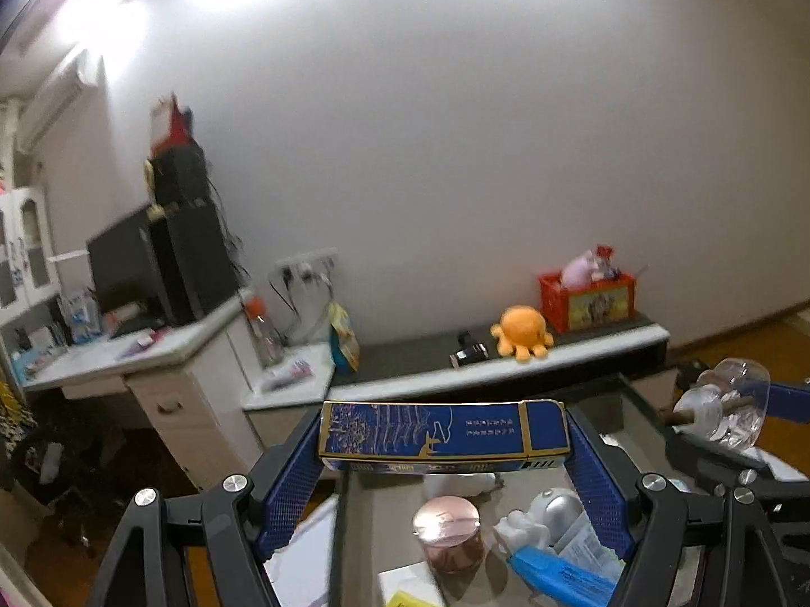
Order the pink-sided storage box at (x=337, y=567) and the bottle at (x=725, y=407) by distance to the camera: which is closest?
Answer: the bottle
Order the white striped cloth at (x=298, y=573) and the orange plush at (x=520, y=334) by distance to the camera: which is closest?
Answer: the white striped cloth
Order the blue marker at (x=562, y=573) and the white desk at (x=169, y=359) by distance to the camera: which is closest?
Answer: the blue marker
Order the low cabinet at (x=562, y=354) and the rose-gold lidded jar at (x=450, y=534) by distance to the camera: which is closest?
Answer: the rose-gold lidded jar
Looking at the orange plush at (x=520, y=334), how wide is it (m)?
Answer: 0.169 metres
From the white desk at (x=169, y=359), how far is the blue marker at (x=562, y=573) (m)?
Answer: 0.970 metres
